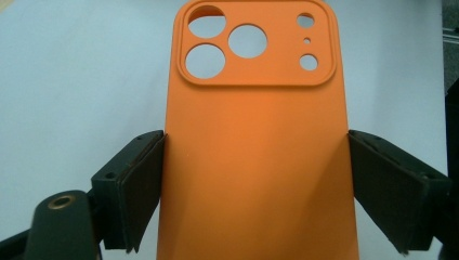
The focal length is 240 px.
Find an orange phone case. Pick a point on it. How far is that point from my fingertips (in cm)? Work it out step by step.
Where the fingertips would meet: pixel (249, 145), depth ≈ 11.4 cm
Orange phone case: pixel (257, 196), depth ≈ 8.1 cm
Ahead = object depth − fingertip depth = 8.1 − 11.4 = -3.3 cm
Right of the fingertips ≈ 0.0 cm
Down from the fingertips ≈ 1.5 cm
Straight-line distance = √(ahead² + right² + down²) = √((-3.3)² + 0.0² + 1.5²) = 3.6 cm
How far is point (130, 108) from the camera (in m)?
0.219
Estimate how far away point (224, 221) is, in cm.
7.9
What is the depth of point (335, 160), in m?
0.083
